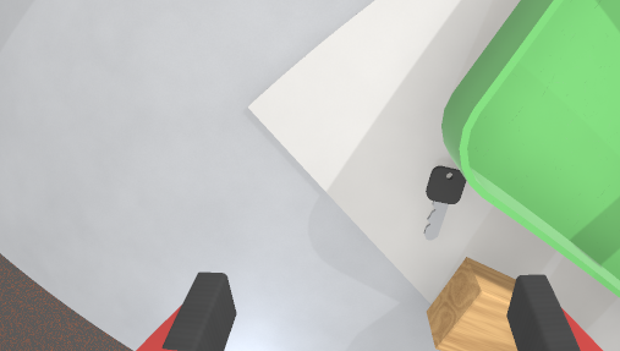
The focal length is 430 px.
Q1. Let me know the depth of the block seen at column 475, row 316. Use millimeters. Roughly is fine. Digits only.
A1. 210

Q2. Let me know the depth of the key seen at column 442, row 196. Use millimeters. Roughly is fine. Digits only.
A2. 222

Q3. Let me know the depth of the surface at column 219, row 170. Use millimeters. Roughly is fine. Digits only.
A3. 233

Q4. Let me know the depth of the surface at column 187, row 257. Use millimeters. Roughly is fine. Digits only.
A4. 255

